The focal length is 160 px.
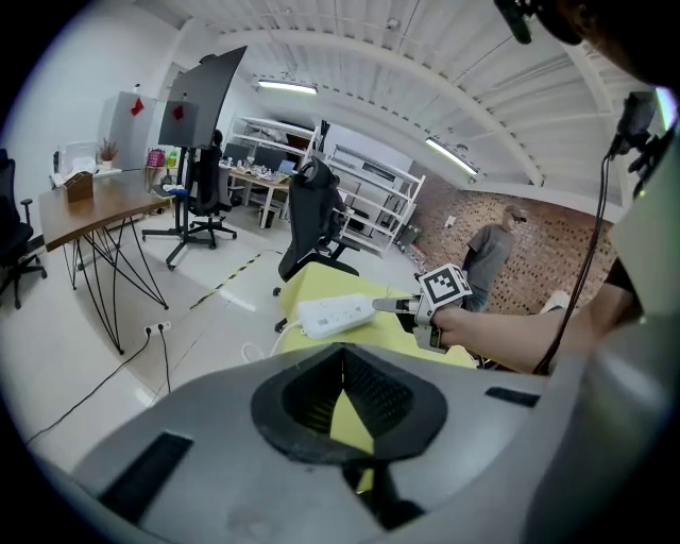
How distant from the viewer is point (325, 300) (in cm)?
39.4

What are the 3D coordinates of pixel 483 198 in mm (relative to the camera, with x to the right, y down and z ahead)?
(3058, -1464, 2582)

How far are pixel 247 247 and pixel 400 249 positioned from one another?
4.630m

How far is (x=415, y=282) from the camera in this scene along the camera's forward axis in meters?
3.178

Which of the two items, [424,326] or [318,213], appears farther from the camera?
[318,213]

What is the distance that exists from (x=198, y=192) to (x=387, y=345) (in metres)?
1.934

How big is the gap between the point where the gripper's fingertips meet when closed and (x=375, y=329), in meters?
0.335

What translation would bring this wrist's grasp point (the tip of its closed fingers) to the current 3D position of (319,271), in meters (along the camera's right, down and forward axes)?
(-0.083, -0.037, 0.456)

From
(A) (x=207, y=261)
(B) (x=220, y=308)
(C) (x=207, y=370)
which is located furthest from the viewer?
(A) (x=207, y=261)

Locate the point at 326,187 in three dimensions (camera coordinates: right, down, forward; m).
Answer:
(-0.097, -0.566, 1.073)

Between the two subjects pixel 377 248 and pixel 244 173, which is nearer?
pixel 244 173

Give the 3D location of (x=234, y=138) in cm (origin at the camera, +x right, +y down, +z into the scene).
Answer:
(-234.0, -283.4, 258.3)

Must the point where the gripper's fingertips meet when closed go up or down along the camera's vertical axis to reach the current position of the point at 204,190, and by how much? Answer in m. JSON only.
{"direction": "up", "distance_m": 0.792}

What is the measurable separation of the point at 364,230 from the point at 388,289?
4161 millimetres

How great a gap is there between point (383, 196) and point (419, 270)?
234.4 centimetres

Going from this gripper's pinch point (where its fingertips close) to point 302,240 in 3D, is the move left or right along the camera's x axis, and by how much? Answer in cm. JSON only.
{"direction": "left", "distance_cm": 22.9}

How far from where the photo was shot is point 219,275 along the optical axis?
124.1 centimetres

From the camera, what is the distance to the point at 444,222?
371.2 centimetres

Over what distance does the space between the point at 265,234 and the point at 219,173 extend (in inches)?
46.08

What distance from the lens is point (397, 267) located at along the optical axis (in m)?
3.520

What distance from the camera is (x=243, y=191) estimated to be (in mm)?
2915

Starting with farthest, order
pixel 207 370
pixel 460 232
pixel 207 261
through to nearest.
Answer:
pixel 460 232 → pixel 207 261 → pixel 207 370

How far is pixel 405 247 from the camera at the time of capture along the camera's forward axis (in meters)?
4.999

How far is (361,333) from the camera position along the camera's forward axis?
0.380 m

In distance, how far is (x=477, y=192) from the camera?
2.786 meters

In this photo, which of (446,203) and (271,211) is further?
(446,203)

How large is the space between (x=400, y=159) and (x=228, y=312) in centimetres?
665.1
